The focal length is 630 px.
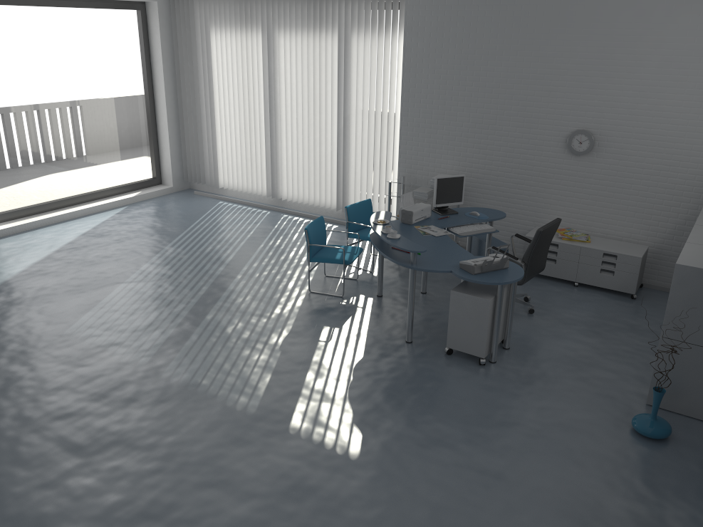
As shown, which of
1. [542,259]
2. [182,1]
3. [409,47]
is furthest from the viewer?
[182,1]

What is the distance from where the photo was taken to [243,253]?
782cm

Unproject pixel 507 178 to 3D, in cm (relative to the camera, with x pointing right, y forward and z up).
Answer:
(186, 755, 102)

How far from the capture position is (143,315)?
20.1 feet

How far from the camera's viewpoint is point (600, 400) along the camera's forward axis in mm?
4849

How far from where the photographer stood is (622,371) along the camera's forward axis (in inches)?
208

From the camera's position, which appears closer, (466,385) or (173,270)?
(466,385)

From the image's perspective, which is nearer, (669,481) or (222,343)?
(669,481)

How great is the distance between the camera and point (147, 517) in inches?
143

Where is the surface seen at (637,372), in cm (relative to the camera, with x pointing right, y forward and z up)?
(239, 527, -90)

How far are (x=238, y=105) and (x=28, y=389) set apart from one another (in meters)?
5.81

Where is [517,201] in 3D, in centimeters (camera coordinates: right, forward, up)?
(198, 756, 74)

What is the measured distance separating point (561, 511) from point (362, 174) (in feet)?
19.0

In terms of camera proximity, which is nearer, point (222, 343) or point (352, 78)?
point (222, 343)

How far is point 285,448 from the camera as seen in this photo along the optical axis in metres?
4.24

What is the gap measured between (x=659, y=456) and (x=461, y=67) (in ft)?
16.1

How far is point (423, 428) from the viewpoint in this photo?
176 inches

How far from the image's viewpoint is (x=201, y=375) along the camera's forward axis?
5.09m

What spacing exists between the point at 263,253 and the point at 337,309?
74.8 inches

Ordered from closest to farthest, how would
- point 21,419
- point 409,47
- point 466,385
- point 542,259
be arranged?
point 21,419, point 466,385, point 542,259, point 409,47

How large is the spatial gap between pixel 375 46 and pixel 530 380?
4963mm

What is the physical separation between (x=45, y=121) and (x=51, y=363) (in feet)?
16.0

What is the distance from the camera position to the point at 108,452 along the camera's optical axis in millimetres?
4160
